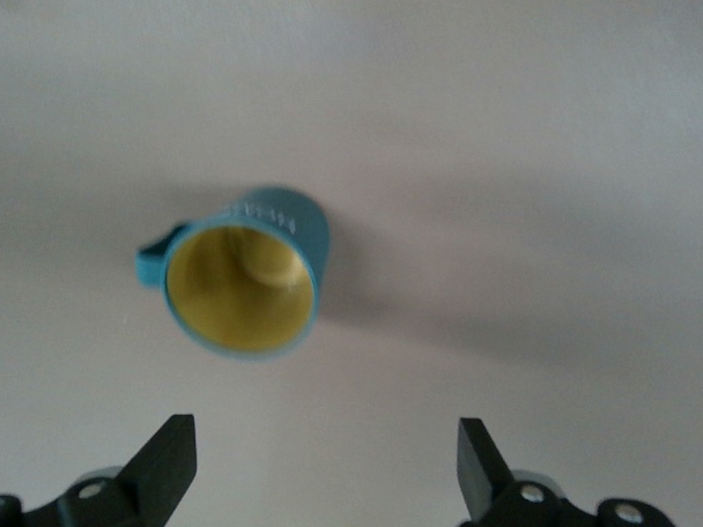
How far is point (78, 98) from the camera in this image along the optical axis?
296mm

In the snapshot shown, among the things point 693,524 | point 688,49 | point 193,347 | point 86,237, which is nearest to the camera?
point 688,49

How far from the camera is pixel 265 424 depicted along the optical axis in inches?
15.15

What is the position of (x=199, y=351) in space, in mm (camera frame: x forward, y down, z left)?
(362, 71, 122)

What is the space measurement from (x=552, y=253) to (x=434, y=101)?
0.13 m

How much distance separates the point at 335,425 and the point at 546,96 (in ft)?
0.97

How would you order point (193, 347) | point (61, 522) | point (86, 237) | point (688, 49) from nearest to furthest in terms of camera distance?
point (61, 522)
point (688, 49)
point (86, 237)
point (193, 347)

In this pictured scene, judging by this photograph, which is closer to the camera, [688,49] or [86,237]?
[688,49]

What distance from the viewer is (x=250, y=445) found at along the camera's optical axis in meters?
0.39

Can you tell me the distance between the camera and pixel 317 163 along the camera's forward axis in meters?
0.30

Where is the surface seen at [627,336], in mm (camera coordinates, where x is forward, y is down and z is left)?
(330, 55, -208)

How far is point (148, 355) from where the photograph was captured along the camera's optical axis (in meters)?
0.37

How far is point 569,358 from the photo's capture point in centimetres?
34.0

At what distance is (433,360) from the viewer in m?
0.35

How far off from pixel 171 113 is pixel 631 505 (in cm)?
30.8

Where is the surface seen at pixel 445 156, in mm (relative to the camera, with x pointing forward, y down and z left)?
(292, -70, -62)

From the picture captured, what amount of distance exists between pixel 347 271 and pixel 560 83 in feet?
0.60

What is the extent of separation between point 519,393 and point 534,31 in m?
0.26

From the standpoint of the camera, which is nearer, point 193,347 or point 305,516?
point 193,347

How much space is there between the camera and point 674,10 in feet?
0.83

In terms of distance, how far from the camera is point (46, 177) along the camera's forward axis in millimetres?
317

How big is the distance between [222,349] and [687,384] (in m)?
0.35

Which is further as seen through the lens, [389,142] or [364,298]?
[364,298]
